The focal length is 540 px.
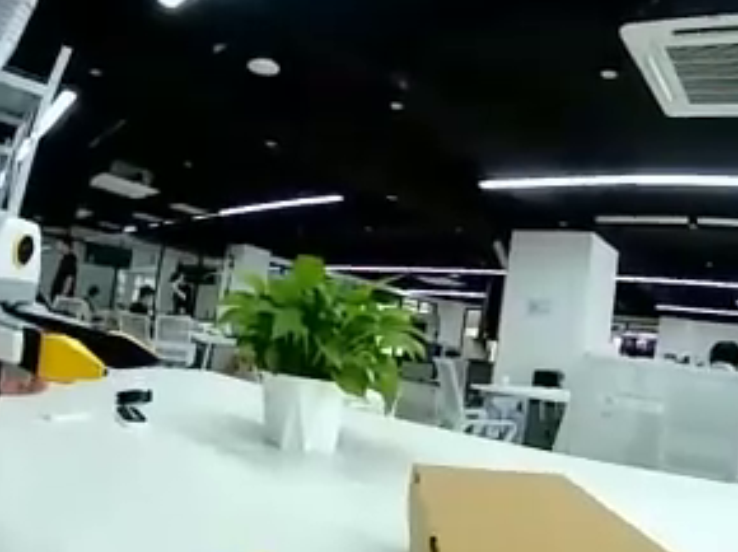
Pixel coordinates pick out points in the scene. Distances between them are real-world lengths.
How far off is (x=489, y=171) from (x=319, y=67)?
71.56 inches

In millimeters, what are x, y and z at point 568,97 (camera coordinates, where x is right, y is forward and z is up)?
(1204, 3075, 1149)

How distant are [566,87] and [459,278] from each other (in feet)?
9.165

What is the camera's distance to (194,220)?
5.779 meters

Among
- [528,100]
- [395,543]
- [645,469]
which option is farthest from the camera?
[528,100]

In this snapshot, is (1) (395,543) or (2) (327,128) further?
(2) (327,128)

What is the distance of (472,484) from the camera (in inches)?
16.98

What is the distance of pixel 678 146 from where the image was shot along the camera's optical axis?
3220mm

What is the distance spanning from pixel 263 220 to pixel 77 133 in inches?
88.46

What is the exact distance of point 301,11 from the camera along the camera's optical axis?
2790 millimetres

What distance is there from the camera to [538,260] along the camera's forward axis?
525.8 cm

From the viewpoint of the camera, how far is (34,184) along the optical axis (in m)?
5.215

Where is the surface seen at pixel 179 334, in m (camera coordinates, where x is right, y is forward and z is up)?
(-1.969, 5.263, -0.553)

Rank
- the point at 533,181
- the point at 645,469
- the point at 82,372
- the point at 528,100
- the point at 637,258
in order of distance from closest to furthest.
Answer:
the point at 82,372
the point at 645,469
the point at 528,100
the point at 533,181
the point at 637,258

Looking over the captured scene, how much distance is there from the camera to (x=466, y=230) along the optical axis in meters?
5.612

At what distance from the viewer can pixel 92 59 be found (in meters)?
3.397

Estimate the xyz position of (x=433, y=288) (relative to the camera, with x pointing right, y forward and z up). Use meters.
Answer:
(0.674, 5.546, -0.132)

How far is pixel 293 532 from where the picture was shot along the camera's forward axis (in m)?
0.503

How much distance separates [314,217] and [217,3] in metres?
2.980

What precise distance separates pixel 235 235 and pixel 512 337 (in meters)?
3.135

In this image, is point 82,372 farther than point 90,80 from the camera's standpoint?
No

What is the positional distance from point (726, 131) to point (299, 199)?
12.789 ft

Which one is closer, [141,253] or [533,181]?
[533,181]
